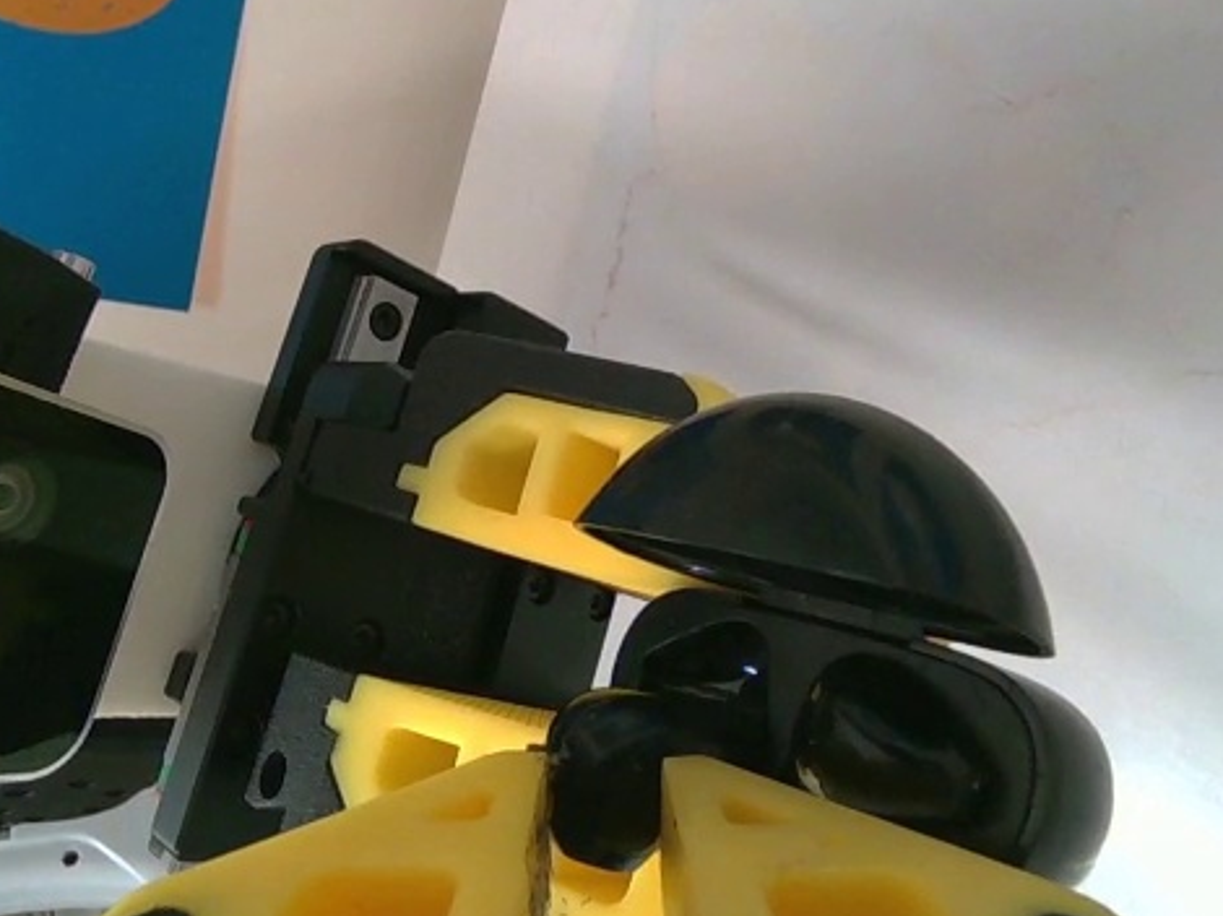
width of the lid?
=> 1.7 centimetres.
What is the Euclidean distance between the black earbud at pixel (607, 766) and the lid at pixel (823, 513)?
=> 2.9 centimetres.
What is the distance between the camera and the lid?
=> 8.3 centimetres.
